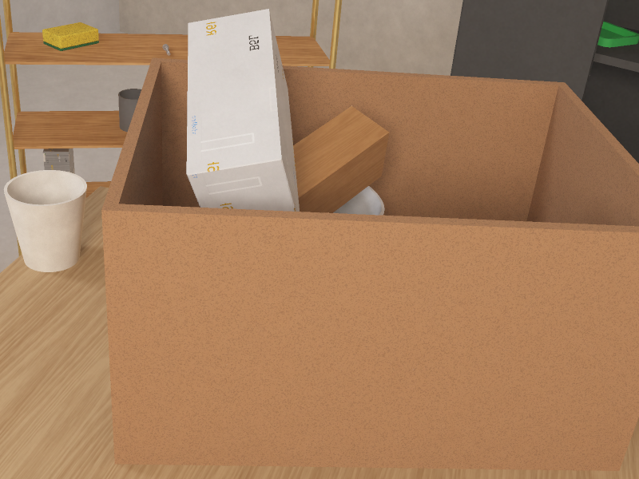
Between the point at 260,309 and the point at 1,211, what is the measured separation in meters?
2.27

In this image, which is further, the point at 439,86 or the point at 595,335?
the point at 439,86

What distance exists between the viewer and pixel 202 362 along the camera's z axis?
599 mm

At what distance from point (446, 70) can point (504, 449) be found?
9.583 ft

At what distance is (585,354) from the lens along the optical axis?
24.32 inches

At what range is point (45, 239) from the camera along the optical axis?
2.735ft

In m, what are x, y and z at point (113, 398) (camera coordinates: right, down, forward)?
(-0.149, 0.115, 0.611)

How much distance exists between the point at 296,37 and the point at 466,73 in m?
0.68

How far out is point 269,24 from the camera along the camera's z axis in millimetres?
669

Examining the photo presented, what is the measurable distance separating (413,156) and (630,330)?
311 millimetres

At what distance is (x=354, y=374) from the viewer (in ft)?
2.01

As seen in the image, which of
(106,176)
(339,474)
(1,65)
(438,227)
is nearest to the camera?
(438,227)

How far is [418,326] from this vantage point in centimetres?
59.5

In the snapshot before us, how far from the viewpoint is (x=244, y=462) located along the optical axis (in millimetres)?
651

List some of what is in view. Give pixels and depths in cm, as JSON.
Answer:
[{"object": "cup", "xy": [48, 223], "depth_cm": 82.3}, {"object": "block", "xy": [339, 160], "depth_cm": 70.7}]

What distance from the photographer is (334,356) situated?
604 millimetres

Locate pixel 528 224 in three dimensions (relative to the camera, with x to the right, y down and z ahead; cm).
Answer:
(13.9, -1.0, 56.4)

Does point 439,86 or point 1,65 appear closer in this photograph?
point 439,86
